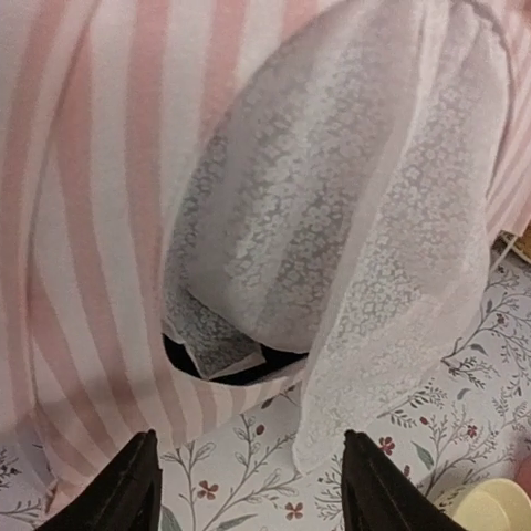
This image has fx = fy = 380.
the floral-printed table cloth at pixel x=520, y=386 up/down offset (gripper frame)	18.6 centimeters down
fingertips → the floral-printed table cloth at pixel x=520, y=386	40.0 centimeters
